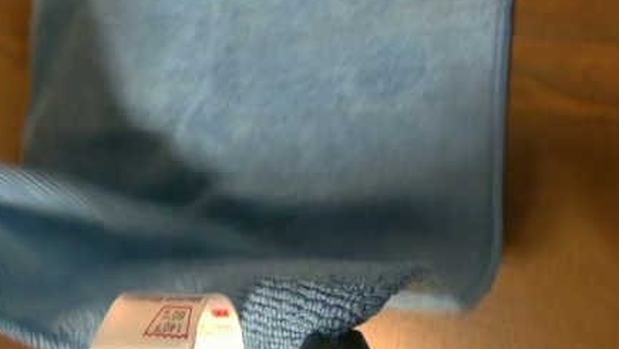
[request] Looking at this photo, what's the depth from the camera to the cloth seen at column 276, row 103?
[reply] ~216 millimetres
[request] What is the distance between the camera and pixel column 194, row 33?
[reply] ~245 millimetres
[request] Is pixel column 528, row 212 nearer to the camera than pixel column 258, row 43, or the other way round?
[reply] pixel column 528, row 212
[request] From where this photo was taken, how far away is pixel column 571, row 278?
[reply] ~151 millimetres
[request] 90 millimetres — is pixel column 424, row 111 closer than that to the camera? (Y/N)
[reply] N
